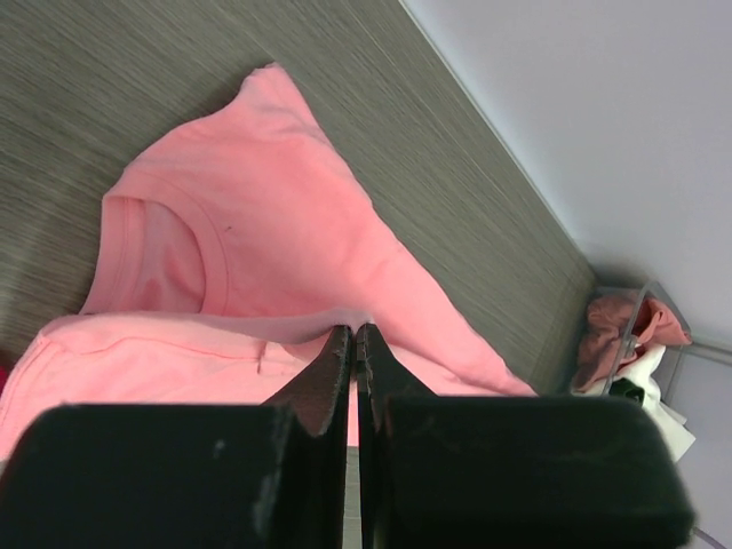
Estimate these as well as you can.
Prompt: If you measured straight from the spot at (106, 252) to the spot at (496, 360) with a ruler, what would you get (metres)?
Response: Approximately 0.450 metres.

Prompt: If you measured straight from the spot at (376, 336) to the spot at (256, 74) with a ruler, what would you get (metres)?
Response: Approximately 0.234 metres.

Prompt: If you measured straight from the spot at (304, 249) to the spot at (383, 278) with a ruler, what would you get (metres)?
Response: Approximately 0.089 metres.

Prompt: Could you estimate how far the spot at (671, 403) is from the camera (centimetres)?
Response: Approximately 79.3 centimetres.

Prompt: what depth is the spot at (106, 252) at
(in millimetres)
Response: Approximately 266 millimetres.

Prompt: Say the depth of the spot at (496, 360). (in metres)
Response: Approximately 0.562 metres.

